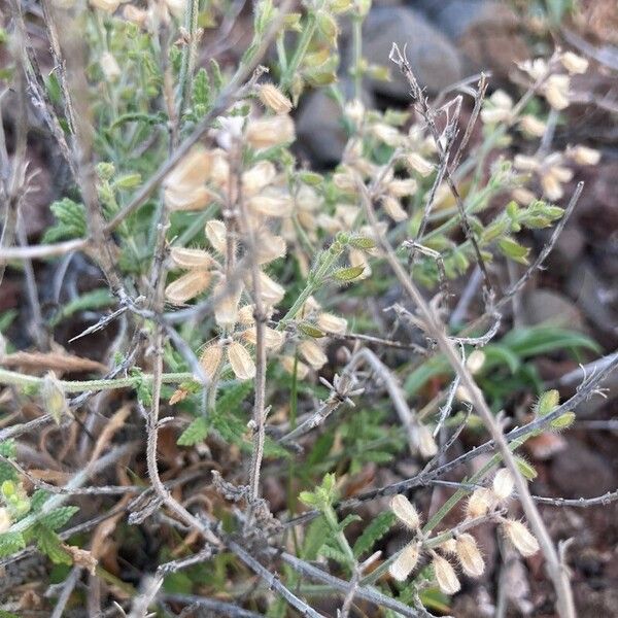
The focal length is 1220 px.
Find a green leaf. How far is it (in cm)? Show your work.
Position in the image: (374, 533)
Opposite edges: (354, 556), (391, 512)
Size in the image = sqrt((391 - 354)^2 + (556 - 512)^2) = 57 px
Physical size ≈ 1.2 cm
Distance = focal length * physical size / size in the image = 1220 * 1.2 / 57 = 25.7 cm
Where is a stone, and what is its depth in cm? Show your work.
Position in the image: (418, 50)
Opposite edges: (366, 20), (453, 82)
Size in the image = sqrt((453 - 366)^2 + (82 - 20)^2) = 107 px
Physical size ≈ 3.7 cm
Distance = focal length * physical size / size in the image = 1220 * 3.7 / 107 = 42.2 cm
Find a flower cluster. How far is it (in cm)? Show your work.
Position in the image: (458, 536)
Opposite edges: (389, 567), (520, 521)
Size in the image = sqrt((520 - 389)^2 + (567 - 521)^2) = 139 px
Physical size ≈ 2.5 cm
Distance = focal length * physical size / size in the image = 1220 * 2.5 / 139 = 21.9 cm
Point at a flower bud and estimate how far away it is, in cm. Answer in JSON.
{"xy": [54, 398], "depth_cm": 19.7}
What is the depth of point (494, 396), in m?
0.34
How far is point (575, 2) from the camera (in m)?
0.44
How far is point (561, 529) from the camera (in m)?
0.33
